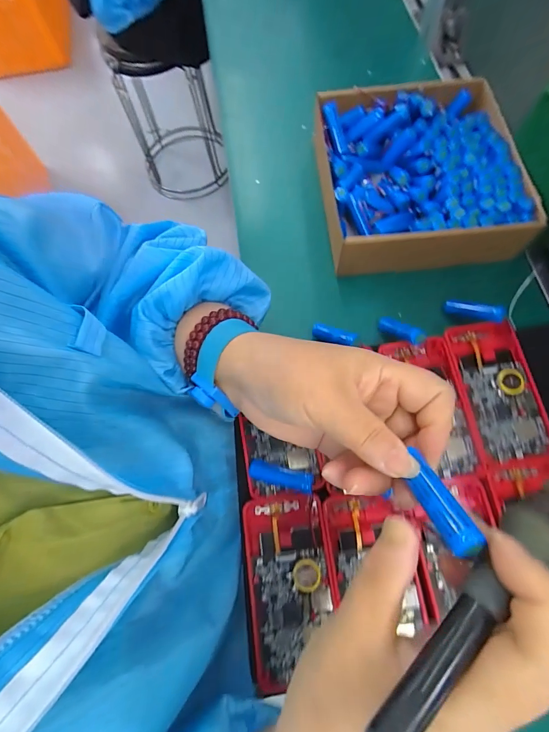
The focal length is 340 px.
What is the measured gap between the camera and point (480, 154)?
0.352 meters

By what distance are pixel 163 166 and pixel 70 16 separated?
0.940 meters

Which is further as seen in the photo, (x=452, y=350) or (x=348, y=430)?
(x=452, y=350)

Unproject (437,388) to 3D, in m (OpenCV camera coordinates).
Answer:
(0.083, 0.012, 0.172)

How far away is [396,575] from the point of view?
0.139 m

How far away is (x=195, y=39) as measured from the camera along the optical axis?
0.892m

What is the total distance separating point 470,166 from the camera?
0.345 meters

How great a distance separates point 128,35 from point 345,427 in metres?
1.248

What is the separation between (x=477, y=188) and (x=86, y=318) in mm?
363

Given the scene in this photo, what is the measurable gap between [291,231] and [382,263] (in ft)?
4.808

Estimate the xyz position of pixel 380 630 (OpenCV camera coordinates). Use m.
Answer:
(0.042, 0.106, 0.134)

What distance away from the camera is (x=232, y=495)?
30.3 centimetres

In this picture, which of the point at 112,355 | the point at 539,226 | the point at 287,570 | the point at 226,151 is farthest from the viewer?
the point at 226,151

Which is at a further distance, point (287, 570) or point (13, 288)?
point (287, 570)

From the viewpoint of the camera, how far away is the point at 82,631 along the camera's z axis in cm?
14.1

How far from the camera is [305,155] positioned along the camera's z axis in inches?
52.99

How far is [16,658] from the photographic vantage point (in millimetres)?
125

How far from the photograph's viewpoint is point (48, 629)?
137mm

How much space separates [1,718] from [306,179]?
1614mm

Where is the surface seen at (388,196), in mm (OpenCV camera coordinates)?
(120, -179, 365)

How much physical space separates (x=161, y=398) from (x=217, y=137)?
1.519m

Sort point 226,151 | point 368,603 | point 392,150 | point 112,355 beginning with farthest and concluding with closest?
1. point 226,151
2. point 392,150
3. point 112,355
4. point 368,603

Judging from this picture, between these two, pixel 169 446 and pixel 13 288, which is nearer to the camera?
pixel 13 288
